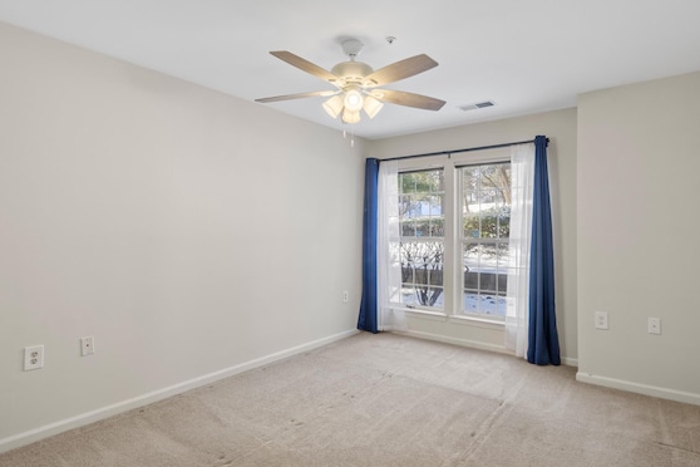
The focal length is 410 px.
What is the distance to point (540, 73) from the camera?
2996 millimetres

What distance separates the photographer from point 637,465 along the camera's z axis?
2179mm

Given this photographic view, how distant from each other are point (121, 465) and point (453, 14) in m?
3.03

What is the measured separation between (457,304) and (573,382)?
1468mm

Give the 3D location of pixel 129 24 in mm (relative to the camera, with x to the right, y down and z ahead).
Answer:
(-1269, -1207, 2425)

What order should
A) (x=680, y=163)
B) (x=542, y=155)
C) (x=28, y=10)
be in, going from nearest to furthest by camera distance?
(x=28, y=10) → (x=680, y=163) → (x=542, y=155)

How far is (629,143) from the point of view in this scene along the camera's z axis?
3.16 meters

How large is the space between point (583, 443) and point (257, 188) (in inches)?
125

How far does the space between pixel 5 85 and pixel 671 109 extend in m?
4.42

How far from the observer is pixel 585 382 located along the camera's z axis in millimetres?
3341

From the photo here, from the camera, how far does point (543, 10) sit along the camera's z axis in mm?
2150

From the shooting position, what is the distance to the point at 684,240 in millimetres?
2935

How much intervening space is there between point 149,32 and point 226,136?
1154 mm

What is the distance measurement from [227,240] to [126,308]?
0.96 meters

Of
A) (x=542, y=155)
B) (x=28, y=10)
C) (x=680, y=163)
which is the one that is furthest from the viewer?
(x=542, y=155)

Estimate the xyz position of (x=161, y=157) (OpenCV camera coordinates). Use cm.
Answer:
(-142, -57, 315)

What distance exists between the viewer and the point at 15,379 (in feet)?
8.13

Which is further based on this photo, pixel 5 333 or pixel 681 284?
pixel 681 284

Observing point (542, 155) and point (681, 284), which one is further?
point (542, 155)

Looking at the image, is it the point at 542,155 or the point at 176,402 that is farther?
the point at 542,155

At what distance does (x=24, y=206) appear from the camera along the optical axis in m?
2.50

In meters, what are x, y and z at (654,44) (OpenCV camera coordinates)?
(1.91, -1.19, 2.51)

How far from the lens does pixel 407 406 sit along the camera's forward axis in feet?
9.73
